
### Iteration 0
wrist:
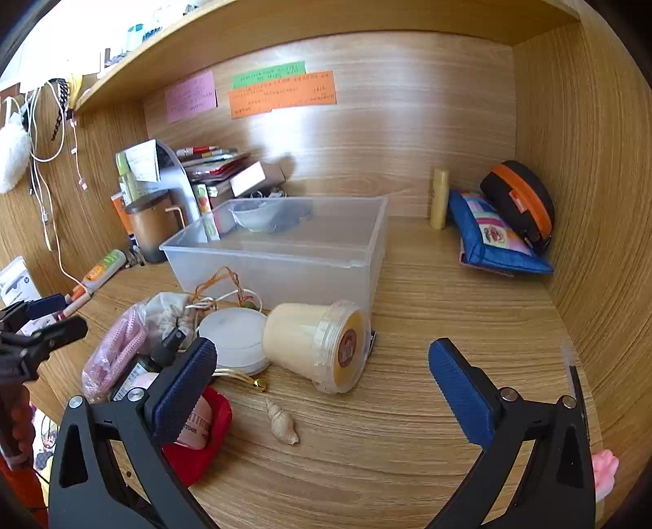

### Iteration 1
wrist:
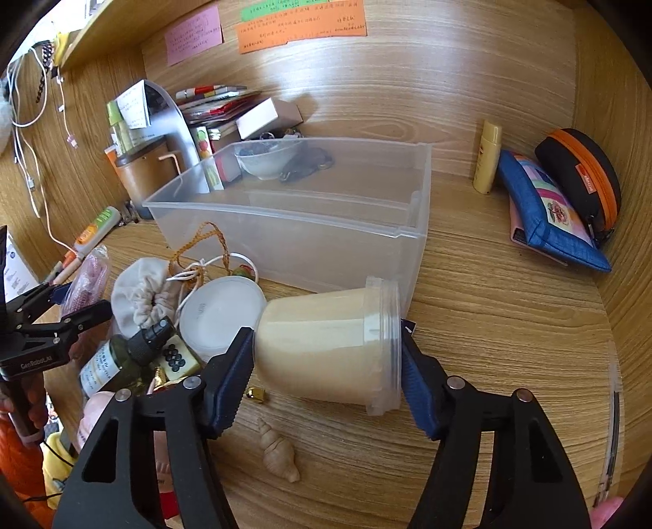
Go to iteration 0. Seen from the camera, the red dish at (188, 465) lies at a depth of 11 centimeters.
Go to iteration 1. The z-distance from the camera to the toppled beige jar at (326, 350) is 10 centimeters.
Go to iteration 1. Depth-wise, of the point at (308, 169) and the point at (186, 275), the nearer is the point at (186, 275).
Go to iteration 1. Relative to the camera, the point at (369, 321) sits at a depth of 10 centimeters.
